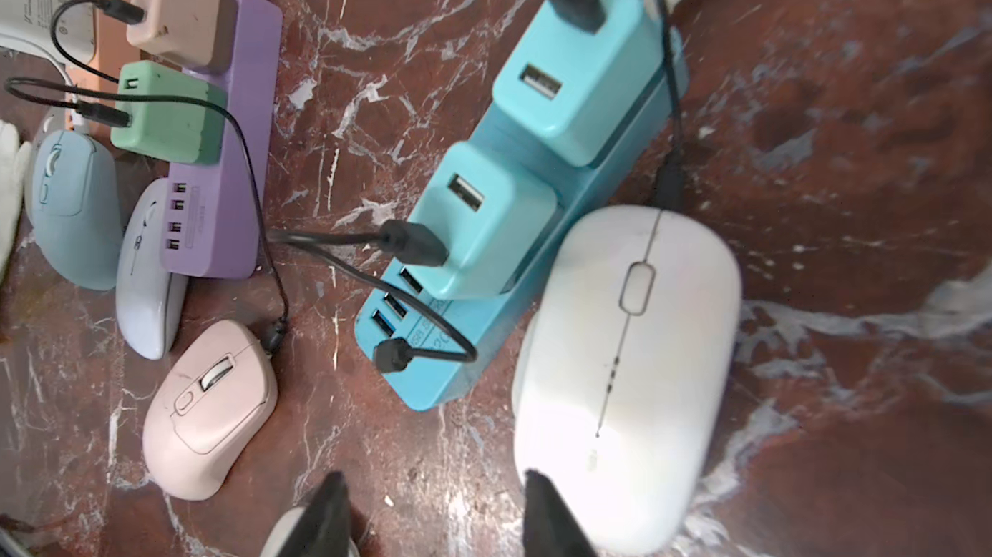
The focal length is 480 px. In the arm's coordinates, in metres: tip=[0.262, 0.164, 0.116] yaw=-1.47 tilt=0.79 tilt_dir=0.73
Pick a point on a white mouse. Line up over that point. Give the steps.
White mouse: pixel (622, 367)
Where the gripper would land: (551, 414)
Offset right in the image ≈ 0.023 m
Offset up in the image ≈ 0.016 m
Image right, in the arm's axes = (cos(yaw), sin(yaw)) = (cos(-1.47), sin(-1.47)) = (0.101, -0.995)
Image up, in the arm's axes = (-sin(yaw), cos(yaw)) = (0.995, 0.101)
Move = offset right × image right + offset up × image up = 0.023 × (0.101, -0.995) + 0.016 × (0.995, 0.101) = (0.018, -0.021) m
Goal = tip + move = (0.262, 0.164) + (0.018, -0.021) = (0.280, 0.143) m
Length of the move = √(0.018² + (-0.021)²) = 0.028 m
Lined up to begin with (within 0.02 m)? 0.028 ≥ 0.02, so no
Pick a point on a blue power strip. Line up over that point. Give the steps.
Blue power strip: pixel (431, 382)
Where the gripper would land: (551, 414)
Offset right in the image ≈ -0.048 m
Offset up in the image ≈ 0.005 m
Image right, in the arm's axes = (cos(yaw), sin(yaw)) = (cos(-1.47), sin(-1.47)) = (0.101, -0.995)
Image up, in the arm's axes = (-sin(yaw), cos(yaw)) = (0.995, 0.101)
Move = offset right × image right + offset up × image up = -0.048 × (0.101, -0.995) + 0.005 × (0.995, 0.101) = (0.000, 0.048) m
Goal = tip + move = (0.262, 0.164) + (0.000, 0.048) = (0.262, 0.212) m
Length of the move = √(0.000² + 0.048²) = 0.048 m
Lined up to begin with (within 0.02 m)? 0.048 ≥ 0.02, so no
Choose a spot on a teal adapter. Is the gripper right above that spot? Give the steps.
Teal adapter: pixel (574, 76)
Where the gripper would land: (551, 414)
Offset right in the image ≈ 0.022 m
Offset up in the image ≈ 0.088 m
Image right, in the arm's axes = (cos(yaw), sin(yaw)) = (cos(-1.47), sin(-1.47)) = (0.101, -0.995)
Image up, in the arm's axes = (-sin(yaw), cos(yaw)) = (0.995, 0.101)
Move = offset right × image right + offset up × image up = 0.022 × (0.101, -0.995) + 0.088 × (0.995, 0.101) = (0.090, -0.013) m
Goal = tip + move = (0.262, 0.164) + (0.090, -0.013) = (0.352, 0.151) m
Length of the move = √(0.090² + (-0.013)²) = 0.091 m
Lined up (within 0.02 m)? 0.091 ≥ 0.02, so no
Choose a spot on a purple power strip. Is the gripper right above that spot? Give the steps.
Purple power strip: pixel (212, 219)
Where the gripper would land: (551, 414)
Offset right in the image ≈ -0.189 m
Offset up in the image ≈ 0.073 m
Image right, in the arm's axes = (cos(yaw), sin(yaw)) = (cos(-1.47), sin(-1.47)) = (0.101, -0.995)
Image up, in the arm's axes = (-sin(yaw), cos(yaw)) = (0.995, 0.101)
Move = offset right × image right + offset up × image up = -0.189 × (0.101, -0.995) + 0.073 × (0.995, 0.101) = (0.054, 0.195) m
Goal = tip + move = (0.262, 0.164) + (0.054, 0.195) = (0.316, 0.359) m
Length of the move = √(0.054² + 0.195²) = 0.202 m
Lined up (within 0.02 m)? 0.202 ≥ 0.02, so no
